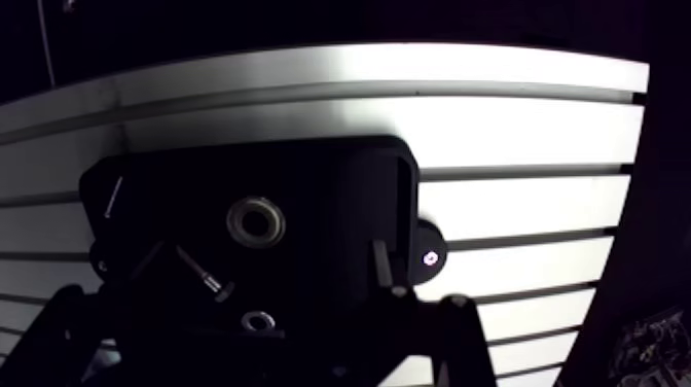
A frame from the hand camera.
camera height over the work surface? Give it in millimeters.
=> 204 mm.
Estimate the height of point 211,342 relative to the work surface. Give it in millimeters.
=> 133 mm.
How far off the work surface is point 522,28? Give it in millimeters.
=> 0 mm.
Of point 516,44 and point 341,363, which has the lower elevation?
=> Point 516,44.
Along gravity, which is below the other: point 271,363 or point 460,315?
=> Point 460,315.
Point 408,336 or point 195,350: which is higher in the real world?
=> Point 195,350.
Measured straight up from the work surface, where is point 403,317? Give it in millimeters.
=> 116 mm.
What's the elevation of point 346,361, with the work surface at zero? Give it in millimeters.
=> 138 mm.
